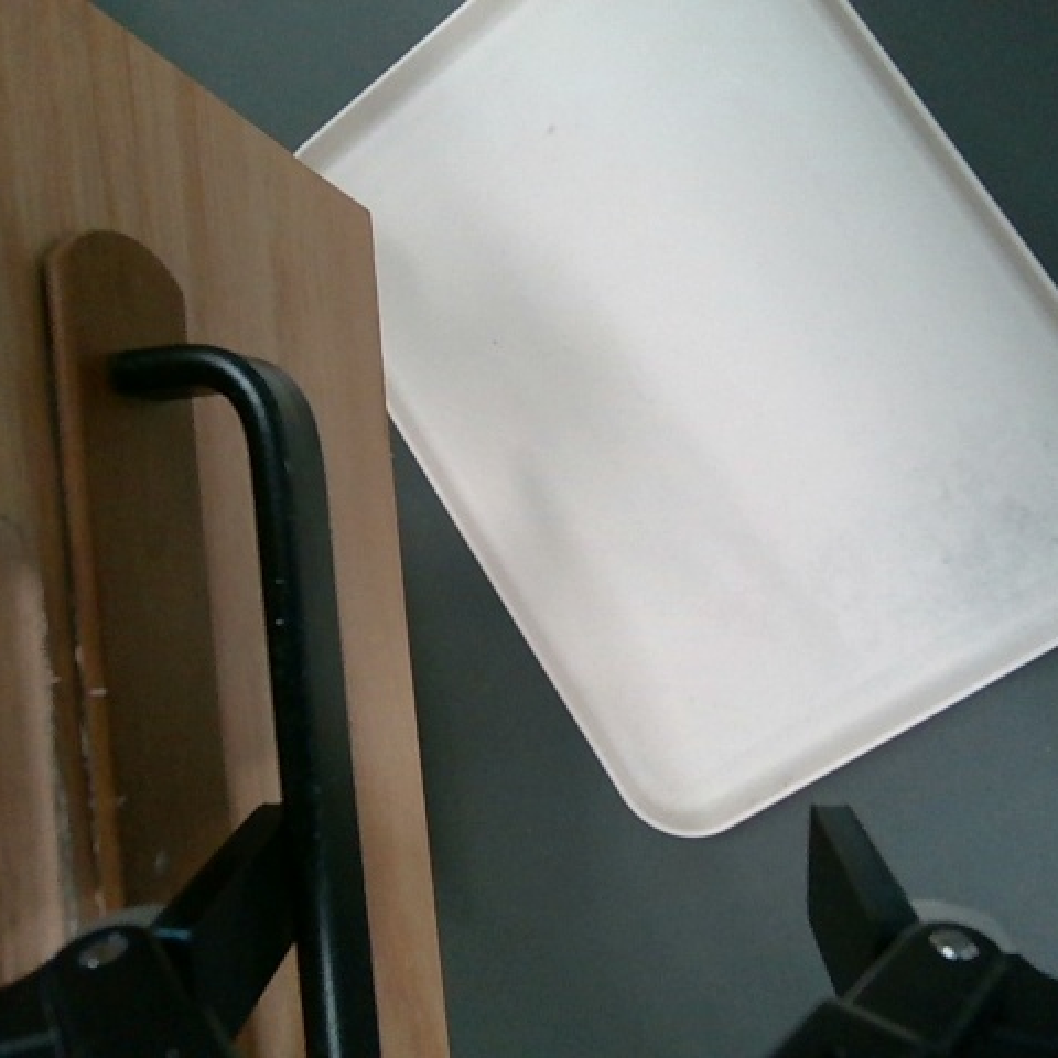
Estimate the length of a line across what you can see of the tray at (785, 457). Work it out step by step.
Actual size ≈ 27.0 cm
Edges: (453, 512), (983, 192)
Size in pixels = √((983 − 453)² + (512 − 192)²) = 619 px
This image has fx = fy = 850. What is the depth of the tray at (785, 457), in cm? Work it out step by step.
Depth = focal length × actual size ÷ size in pixels = 850 × 27.0 ÷ 619 = 37.1 cm
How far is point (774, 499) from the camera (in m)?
0.374
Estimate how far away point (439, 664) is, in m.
0.419
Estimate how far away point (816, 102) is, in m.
0.362
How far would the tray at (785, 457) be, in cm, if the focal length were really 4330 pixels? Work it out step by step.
Depth = focal length × actual size ÷ size in pixels = 4330 × 27.0 ÷ 619 = 188.9 cm
